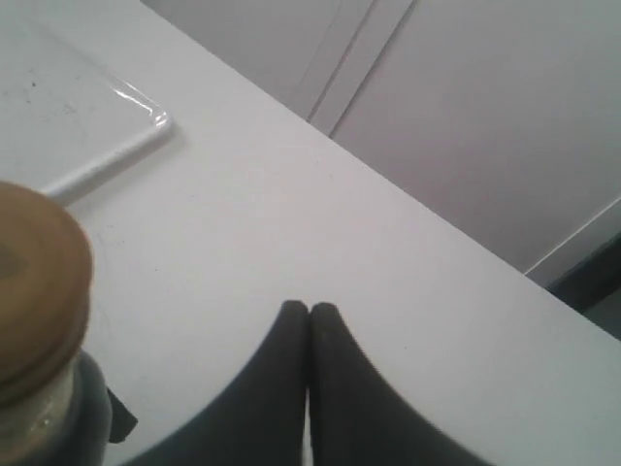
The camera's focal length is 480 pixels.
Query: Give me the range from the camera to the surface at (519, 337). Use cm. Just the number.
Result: 51.2
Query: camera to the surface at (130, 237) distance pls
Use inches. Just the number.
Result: 15.2
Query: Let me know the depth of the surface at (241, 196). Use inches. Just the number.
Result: 18.7
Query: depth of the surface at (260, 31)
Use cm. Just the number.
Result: 101.7
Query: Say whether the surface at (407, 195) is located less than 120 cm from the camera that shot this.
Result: Yes.
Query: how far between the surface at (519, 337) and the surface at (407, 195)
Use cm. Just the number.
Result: 20.9
